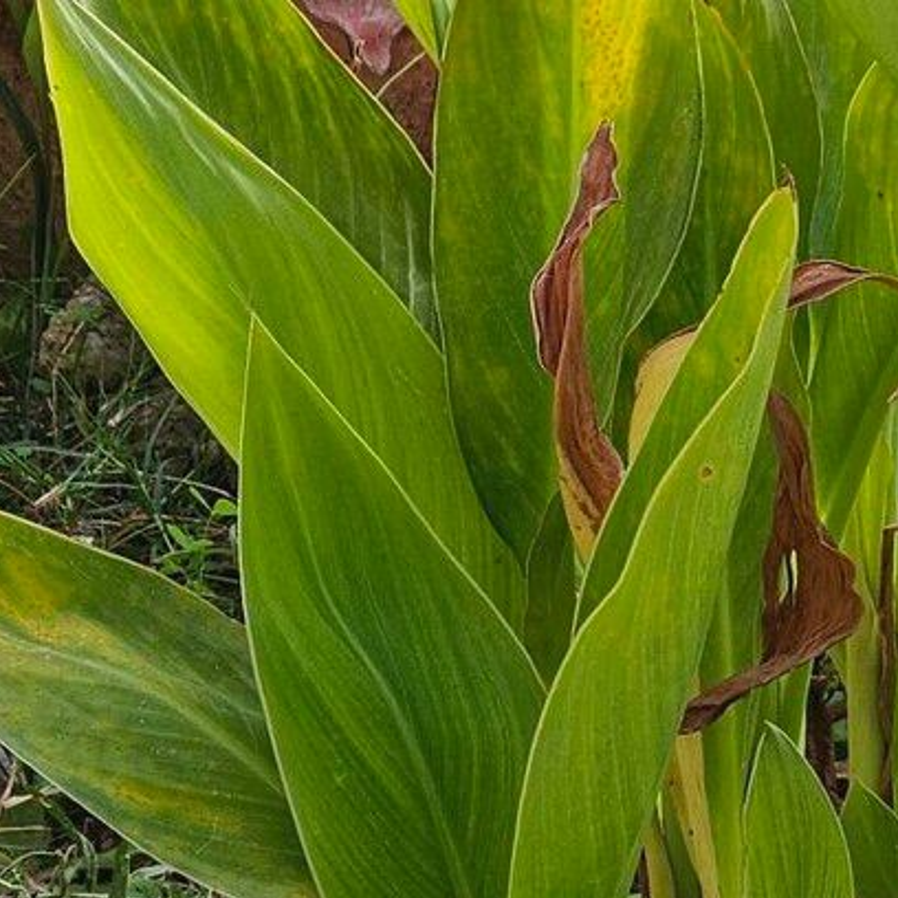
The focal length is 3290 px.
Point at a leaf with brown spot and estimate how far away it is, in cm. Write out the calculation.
Pixel: (571, 351)
Edges: (584, 553), (597, 130)
Apparent size = sqrt((597 - 584)^2 + (553 - 130)^2) = 423 px
True size: about 16.4 cm
Distance = focal length * true size / apparent size = 3290 * 16.4 / 423 = 127.6 cm
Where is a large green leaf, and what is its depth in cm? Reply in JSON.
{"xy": [388, 723], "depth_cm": 135.2}
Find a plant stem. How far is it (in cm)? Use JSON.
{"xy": [866, 720], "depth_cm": 169.3}
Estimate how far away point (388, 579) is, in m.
1.325
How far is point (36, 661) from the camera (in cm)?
139.9
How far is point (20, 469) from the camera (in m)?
2.402
